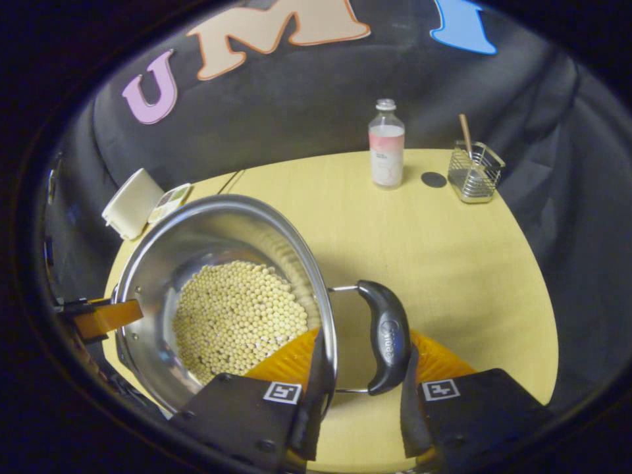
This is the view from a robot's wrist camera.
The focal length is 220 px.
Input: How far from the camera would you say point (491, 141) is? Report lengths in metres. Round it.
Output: The camera is 0.34 metres from point (491, 141).
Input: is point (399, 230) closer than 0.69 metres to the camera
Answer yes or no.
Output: yes
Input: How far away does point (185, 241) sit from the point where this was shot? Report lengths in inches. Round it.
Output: I'd estimate 8 inches.
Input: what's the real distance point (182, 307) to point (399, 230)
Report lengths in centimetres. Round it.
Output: approx 31 centimetres
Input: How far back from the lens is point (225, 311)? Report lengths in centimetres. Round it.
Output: The depth is 20 centimetres.
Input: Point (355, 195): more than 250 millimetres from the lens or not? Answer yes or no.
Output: yes
